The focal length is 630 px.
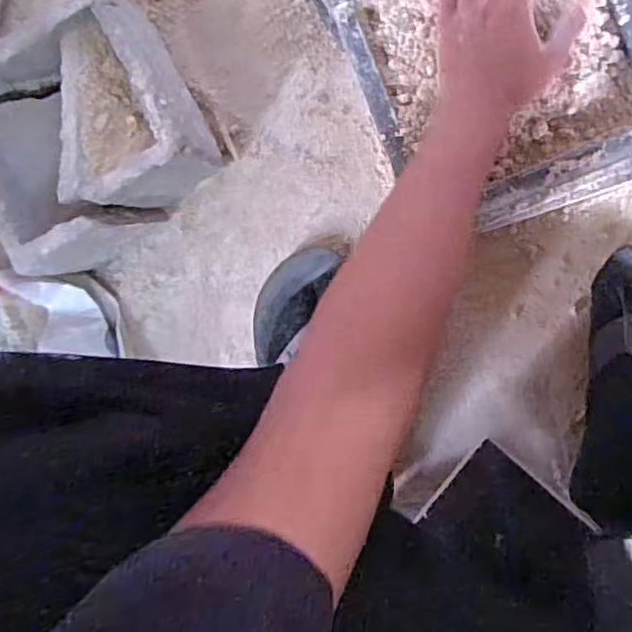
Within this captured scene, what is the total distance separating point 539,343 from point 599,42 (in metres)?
0.301

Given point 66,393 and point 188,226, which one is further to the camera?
point 188,226

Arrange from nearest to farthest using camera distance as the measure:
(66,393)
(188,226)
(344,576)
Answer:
(344,576) → (66,393) → (188,226)

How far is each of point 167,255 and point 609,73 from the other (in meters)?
0.483

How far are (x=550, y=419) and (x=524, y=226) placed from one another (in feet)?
0.642

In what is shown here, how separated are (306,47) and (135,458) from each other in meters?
0.440

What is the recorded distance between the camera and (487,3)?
0.437 metres

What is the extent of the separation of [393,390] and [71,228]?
42.1 centimetres

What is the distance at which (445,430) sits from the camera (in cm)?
66.3

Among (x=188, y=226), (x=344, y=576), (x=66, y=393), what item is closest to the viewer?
(x=344, y=576)

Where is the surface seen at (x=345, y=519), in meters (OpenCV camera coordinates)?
(0.017, 0.083, 0.294)

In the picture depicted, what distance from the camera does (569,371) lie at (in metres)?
0.616

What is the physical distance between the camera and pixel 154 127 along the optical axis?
23.54 inches

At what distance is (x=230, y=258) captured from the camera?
27.31 inches

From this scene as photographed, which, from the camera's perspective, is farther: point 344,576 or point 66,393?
point 66,393

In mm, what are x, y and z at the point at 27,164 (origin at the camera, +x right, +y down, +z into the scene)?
(-265, -154, 657)

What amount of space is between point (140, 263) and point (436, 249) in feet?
1.417

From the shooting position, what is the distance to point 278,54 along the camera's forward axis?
65.5 cm

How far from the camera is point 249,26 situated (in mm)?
660

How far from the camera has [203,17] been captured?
2.233 feet

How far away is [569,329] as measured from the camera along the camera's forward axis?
0.611 metres

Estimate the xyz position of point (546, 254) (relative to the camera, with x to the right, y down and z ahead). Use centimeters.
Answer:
(23.5, -6.3, 60.4)
